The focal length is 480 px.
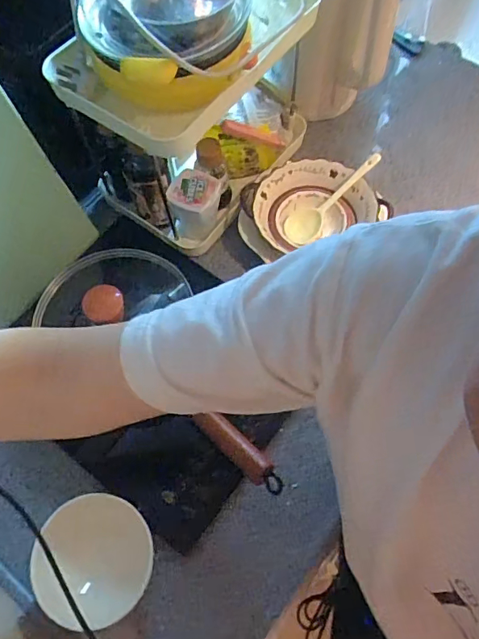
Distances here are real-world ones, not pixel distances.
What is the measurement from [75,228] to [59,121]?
13.9 centimetres

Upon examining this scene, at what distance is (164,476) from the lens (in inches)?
21.45

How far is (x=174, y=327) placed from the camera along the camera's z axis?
28.1 centimetres

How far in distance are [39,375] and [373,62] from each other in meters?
0.623

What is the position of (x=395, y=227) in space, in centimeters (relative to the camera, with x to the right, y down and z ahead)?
(7.9, -4.6, 24.2)

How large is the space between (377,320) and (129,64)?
382mm

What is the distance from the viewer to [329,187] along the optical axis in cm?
66.1

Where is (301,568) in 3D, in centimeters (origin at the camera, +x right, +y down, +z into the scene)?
(6.8, 27.1, 51.9)

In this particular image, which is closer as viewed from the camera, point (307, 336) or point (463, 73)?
point (307, 336)

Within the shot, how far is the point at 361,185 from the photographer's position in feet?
2.156

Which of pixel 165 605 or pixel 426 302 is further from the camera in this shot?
pixel 165 605

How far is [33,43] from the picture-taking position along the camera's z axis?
53.1 cm

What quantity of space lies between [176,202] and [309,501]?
398 mm

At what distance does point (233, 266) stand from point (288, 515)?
0.340 m

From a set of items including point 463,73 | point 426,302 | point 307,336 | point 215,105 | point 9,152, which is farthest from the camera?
point 463,73

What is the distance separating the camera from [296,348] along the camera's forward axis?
254mm

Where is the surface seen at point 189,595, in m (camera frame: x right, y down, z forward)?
(-0.053, 0.297, 0.514)

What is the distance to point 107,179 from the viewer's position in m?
0.686

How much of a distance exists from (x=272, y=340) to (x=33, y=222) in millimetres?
488

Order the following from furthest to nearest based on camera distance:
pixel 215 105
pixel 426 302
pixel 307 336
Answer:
pixel 215 105 > pixel 307 336 > pixel 426 302

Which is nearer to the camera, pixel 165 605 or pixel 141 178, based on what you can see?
pixel 165 605

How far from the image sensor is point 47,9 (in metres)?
0.505

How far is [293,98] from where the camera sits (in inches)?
28.45
